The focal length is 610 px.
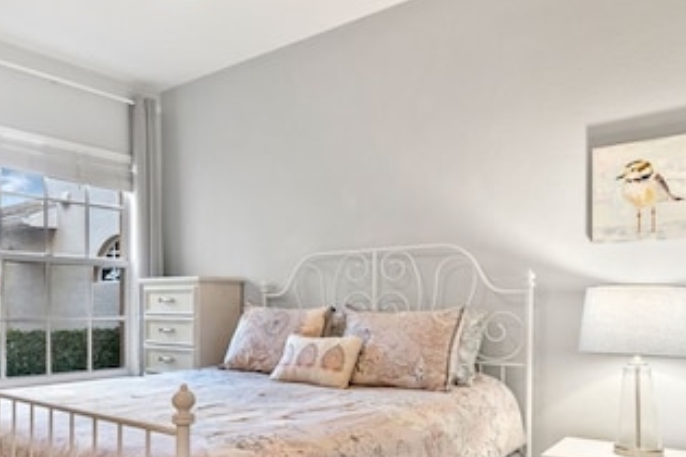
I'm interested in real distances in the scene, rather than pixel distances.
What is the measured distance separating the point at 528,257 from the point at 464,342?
55cm

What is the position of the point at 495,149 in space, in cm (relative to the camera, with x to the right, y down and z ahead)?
(72, -37, 322)

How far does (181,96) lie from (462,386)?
9.99 feet

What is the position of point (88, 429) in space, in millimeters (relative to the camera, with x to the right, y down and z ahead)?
(-752, 592, 1647)

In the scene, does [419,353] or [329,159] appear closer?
[419,353]

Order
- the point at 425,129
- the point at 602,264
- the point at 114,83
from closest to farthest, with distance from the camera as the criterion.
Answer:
the point at 602,264 < the point at 425,129 < the point at 114,83

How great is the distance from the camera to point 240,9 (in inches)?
137

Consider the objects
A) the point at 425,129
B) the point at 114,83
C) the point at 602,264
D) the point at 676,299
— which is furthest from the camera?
the point at 114,83

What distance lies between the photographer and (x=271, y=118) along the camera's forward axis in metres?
4.06

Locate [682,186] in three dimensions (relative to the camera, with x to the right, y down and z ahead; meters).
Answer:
(1.33, -0.15, 2.72)

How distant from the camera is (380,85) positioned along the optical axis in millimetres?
3613

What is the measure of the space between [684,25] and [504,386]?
5.45ft

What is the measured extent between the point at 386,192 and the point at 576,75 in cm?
105

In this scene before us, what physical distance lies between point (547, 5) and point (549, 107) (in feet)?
1.56

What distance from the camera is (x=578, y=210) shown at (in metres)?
2.96

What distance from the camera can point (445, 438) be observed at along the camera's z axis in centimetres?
217

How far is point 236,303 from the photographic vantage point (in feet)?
12.8

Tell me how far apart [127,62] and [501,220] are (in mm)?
2649

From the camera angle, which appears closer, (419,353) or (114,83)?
(419,353)

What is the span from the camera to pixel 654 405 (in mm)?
2486

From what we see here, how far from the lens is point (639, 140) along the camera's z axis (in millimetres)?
2865

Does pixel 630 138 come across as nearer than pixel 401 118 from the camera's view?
Yes

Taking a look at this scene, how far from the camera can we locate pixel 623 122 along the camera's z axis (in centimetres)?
292
